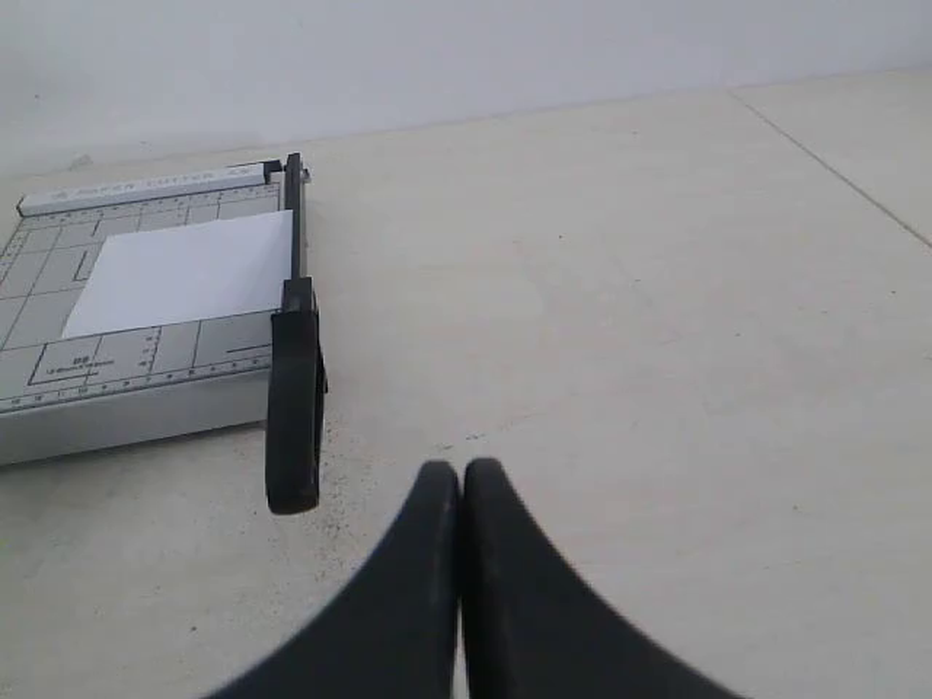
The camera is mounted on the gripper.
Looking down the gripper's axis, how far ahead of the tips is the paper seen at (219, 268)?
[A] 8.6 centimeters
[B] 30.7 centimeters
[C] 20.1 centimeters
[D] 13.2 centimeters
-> B
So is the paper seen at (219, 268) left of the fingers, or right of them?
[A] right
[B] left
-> B
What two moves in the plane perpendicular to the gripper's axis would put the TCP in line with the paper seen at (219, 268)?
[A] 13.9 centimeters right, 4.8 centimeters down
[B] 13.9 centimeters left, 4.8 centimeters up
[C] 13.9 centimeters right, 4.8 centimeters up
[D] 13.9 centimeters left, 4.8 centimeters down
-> D
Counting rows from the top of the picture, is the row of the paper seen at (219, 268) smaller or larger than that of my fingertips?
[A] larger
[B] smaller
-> B
